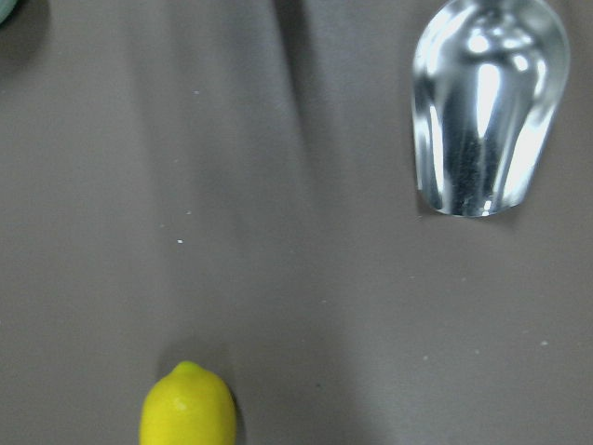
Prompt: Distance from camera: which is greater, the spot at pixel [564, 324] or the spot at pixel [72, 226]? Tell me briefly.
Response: Looks like the spot at pixel [72, 226].

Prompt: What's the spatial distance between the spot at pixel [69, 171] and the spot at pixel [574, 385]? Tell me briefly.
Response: approx 15.4 inches

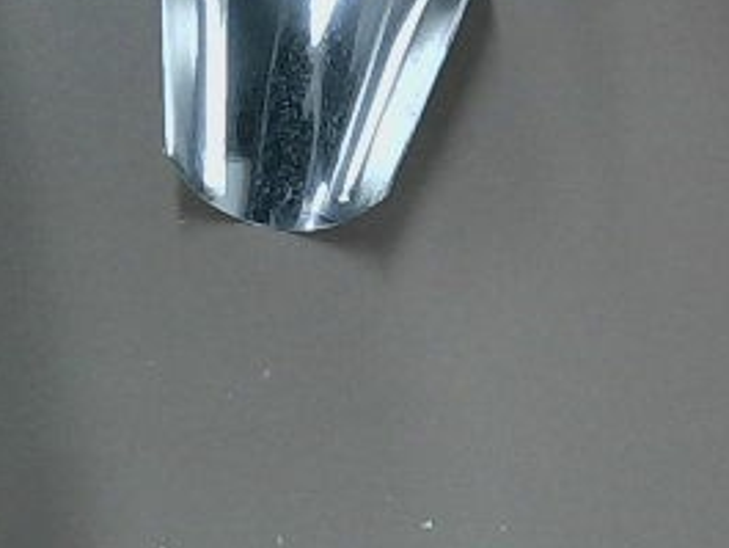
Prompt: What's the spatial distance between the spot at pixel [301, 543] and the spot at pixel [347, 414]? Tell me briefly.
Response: approx 1.7 inches

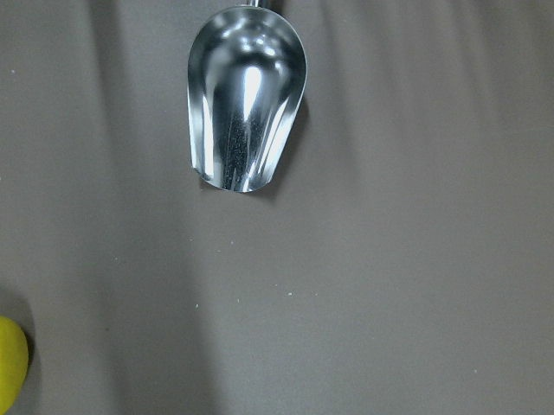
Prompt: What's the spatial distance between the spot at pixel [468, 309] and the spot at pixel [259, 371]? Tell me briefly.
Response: approx 7.7 inches

